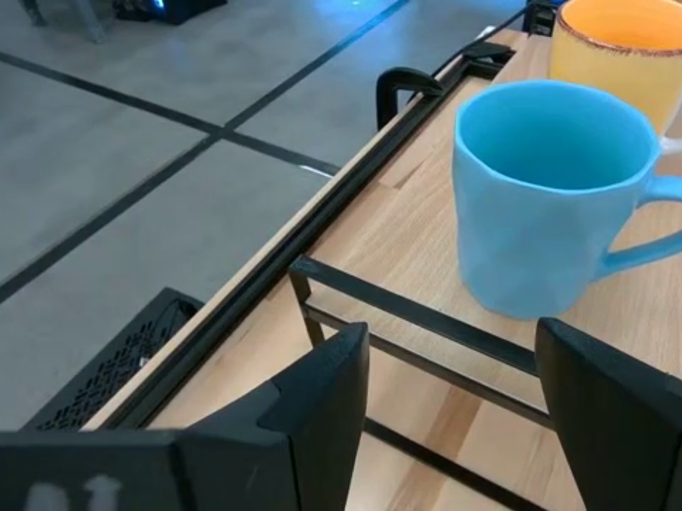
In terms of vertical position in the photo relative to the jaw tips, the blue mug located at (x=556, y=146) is further up.
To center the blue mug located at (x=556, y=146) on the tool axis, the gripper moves 7 cm to the right and 3 cm up.
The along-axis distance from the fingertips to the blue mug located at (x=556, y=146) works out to 14 cm.
